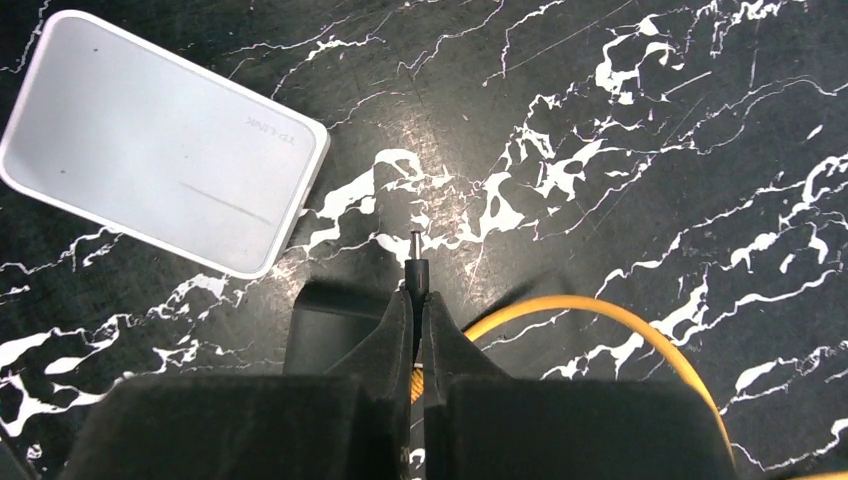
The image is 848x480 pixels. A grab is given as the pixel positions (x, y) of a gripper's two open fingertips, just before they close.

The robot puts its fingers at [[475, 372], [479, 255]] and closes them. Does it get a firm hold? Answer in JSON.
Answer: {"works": false, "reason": "slips"}

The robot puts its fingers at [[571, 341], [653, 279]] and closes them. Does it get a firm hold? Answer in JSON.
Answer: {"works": true}

